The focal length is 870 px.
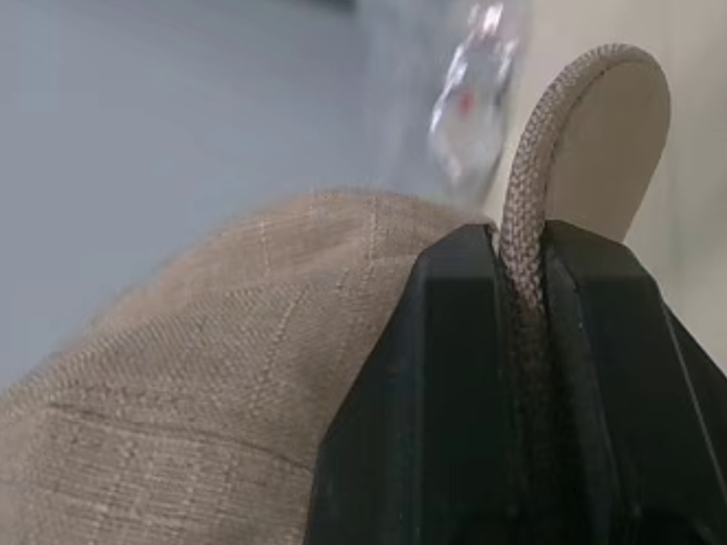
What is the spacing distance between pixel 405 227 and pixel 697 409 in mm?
66

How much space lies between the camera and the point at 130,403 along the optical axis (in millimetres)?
102

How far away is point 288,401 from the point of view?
0.100 metres

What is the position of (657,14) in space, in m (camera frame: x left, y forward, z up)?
(-0.134, 0.375, 0.117)

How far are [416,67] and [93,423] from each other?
1.877ft

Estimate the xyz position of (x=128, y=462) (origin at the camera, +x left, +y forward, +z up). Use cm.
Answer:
(2.5, 9.8, -2.0)

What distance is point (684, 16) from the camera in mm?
350

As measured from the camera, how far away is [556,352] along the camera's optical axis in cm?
7.6

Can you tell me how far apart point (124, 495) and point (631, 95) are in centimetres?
7.6

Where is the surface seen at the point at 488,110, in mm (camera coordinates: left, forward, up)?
(-81, 551, 105)

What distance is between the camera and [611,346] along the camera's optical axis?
0.069 m

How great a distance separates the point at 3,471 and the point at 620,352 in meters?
0.071

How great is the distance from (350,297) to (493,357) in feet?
0.143

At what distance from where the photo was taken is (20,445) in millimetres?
102

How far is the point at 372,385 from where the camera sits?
72 millimetres

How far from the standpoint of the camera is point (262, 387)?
0.101 metres

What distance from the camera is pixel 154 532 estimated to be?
94 millimetres
